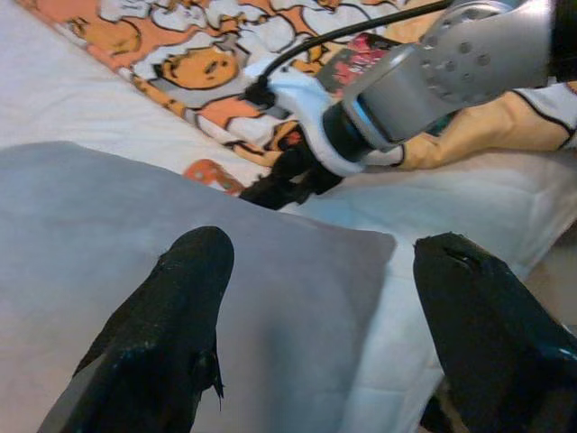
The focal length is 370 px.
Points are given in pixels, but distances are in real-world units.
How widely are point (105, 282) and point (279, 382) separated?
112 millimetres

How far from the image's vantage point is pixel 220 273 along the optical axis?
9.6 centimetres

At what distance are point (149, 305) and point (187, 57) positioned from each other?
60.9cm

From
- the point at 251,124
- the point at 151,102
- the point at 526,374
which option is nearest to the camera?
the point at 526,374

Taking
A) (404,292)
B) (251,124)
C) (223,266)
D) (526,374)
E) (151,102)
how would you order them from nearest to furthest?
(526,374)
(223,266)
(404,292)
(251,124)
(151,102)

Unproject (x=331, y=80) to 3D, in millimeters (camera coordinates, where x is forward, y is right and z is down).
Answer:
(514, 56, -191)

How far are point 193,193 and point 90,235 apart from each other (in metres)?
0.069

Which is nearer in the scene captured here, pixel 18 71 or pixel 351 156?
pixel 351 156

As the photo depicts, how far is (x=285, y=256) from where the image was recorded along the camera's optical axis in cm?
23.5

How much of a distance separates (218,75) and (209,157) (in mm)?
161

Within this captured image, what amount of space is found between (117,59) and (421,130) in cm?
56.0

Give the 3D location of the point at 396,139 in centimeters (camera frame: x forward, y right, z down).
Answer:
(25.2, 7.2, -5.3)

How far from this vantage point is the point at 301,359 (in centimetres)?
21.0

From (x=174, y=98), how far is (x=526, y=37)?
46.3 centimetres

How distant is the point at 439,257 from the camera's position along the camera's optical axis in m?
0.091

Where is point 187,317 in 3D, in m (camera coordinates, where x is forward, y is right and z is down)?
(0.069, -0.020, 0.019)

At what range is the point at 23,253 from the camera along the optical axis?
8.81 inches

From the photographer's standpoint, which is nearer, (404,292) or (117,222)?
(117,222)

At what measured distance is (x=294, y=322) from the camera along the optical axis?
216mm

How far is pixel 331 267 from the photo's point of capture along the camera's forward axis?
24.7 centimetres

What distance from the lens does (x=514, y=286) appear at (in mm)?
71

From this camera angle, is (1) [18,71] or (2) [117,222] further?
(1) [18,71]

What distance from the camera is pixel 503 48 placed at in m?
0.188
